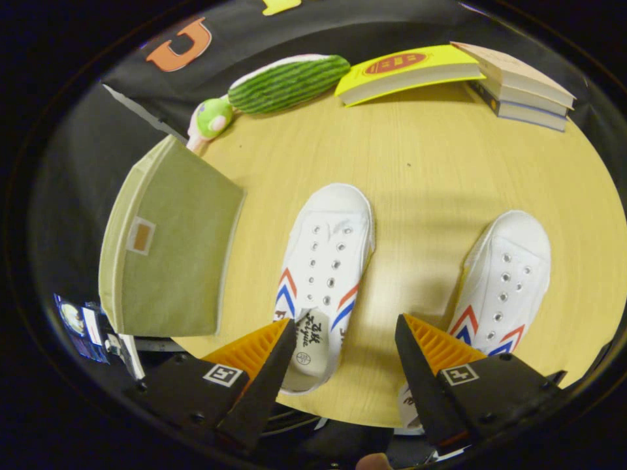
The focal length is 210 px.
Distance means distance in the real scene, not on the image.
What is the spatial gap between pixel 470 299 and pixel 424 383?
96 mm

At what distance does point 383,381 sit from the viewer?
0.524 ft

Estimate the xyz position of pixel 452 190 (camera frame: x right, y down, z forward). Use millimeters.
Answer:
(156, -62, 204)

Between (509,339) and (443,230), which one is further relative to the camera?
(443,230)

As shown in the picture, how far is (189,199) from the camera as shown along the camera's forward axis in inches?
9.44

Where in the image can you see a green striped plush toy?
(272,88)

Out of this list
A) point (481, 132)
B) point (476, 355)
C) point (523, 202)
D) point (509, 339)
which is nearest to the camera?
point (476, 355)

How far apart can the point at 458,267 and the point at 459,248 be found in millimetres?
24

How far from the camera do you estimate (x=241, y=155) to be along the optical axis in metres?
0.405

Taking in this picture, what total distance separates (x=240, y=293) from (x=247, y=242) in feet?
0.272

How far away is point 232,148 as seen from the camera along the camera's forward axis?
44.1 centimetres

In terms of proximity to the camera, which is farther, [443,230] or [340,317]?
[443,230]

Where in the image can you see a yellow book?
[409,72]

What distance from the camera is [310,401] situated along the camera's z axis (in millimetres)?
179

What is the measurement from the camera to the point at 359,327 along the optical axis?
195 mm

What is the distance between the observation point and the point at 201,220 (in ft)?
0.861

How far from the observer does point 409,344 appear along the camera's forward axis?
99 millimetres

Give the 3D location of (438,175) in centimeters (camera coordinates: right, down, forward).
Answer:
(14.7, -8.6, 21.7)

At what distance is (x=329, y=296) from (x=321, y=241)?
58mm
